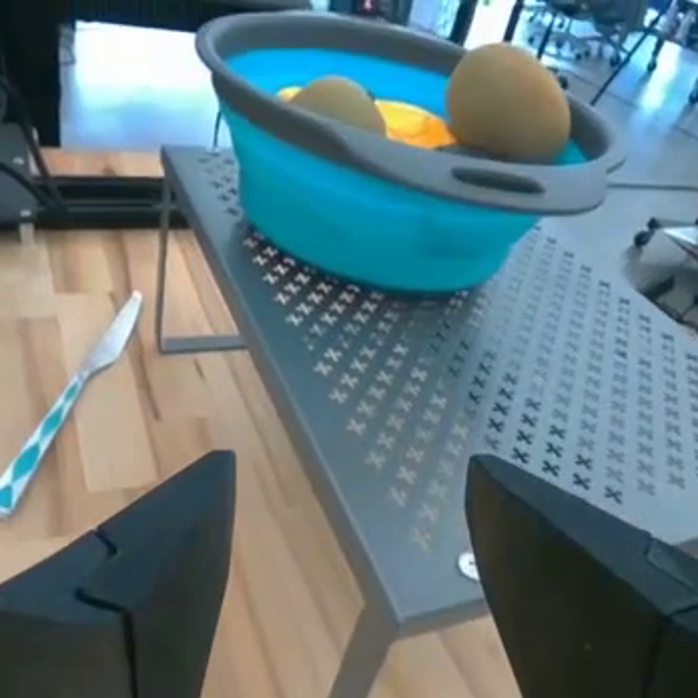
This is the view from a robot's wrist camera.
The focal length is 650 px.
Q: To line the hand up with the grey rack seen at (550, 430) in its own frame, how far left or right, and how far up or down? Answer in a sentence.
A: The gripper should go 8.3 cm to the right and 5.4 cm down.
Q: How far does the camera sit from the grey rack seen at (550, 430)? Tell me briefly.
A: About 24.7 cm.
